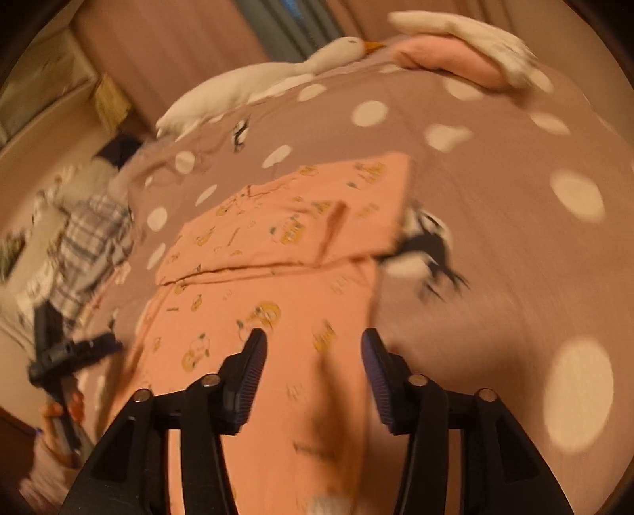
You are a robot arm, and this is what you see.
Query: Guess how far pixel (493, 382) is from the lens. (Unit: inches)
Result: 4.0 inches
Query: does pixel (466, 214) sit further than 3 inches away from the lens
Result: Yes
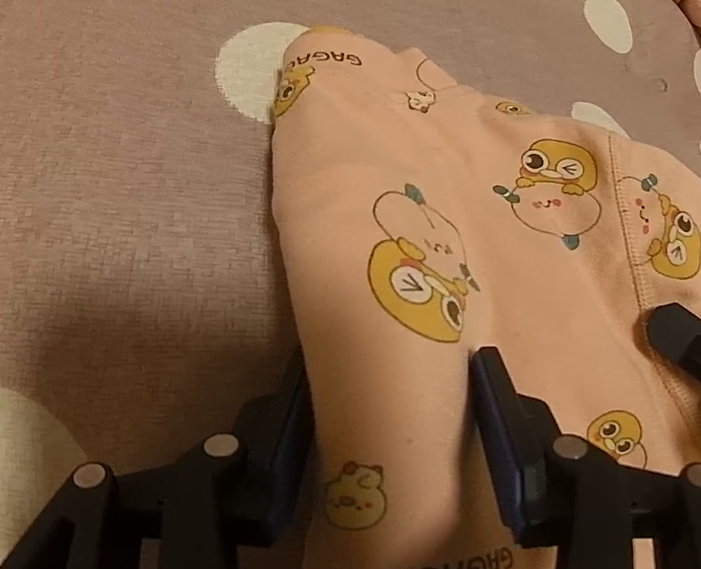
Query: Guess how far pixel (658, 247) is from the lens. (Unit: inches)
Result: 5.7 inches
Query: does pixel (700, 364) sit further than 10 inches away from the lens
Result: No
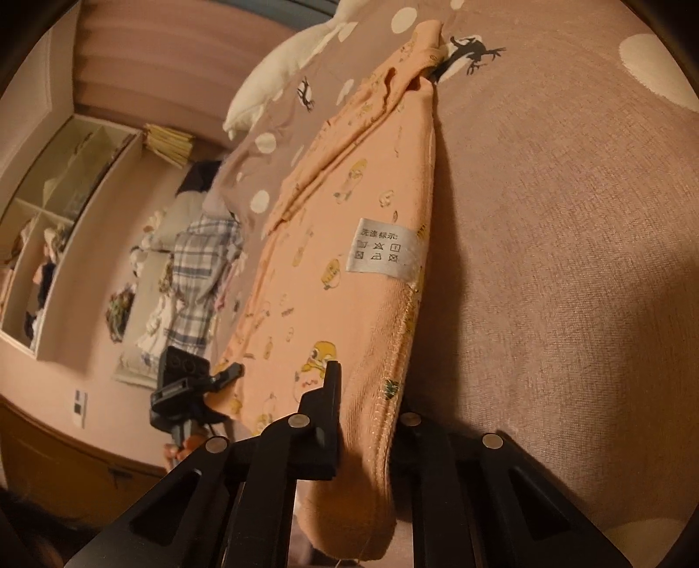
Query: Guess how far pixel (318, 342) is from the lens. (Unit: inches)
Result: 6.3 inches
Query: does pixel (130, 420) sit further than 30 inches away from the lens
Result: Yes
